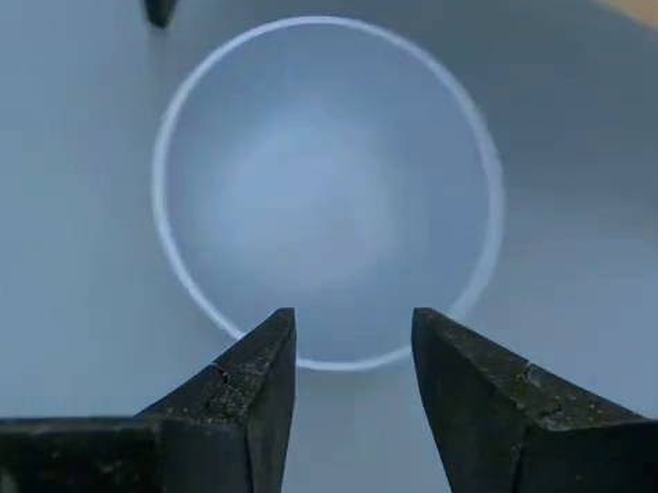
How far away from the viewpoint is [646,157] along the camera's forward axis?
361 mm

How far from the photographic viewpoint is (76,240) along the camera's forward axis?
242mm

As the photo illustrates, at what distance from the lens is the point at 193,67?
0.272 meters

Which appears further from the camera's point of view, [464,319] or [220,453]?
[464,319]

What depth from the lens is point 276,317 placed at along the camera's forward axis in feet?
0.328

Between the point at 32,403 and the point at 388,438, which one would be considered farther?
the point at 388,438

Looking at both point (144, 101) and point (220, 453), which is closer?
point (220, 453)

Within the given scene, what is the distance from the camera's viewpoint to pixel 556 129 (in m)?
0.340

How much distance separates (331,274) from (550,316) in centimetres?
16.4

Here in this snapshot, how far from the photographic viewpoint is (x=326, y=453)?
264 mm

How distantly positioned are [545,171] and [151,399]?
30.6 cm

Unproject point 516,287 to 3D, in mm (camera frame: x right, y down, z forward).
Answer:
(130, 28, 315)

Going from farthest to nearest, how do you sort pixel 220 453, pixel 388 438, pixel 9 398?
pixel 388 438
pixel 9 398
pixel 220 453

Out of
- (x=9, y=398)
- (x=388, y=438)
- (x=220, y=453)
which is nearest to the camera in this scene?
(x=220, y=453)

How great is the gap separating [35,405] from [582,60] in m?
0.438

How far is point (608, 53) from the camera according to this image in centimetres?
36.3

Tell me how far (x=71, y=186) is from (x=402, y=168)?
193mm

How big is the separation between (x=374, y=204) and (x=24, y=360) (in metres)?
0.215

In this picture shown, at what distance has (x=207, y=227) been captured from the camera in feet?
0.819

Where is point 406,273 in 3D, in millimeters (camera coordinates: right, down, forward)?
(45, 16, 265)

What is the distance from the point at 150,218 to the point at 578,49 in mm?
343

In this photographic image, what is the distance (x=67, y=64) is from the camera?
25.3 centimetres

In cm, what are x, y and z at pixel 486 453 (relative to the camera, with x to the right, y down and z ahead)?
(2.5, 3.3, 7.1)
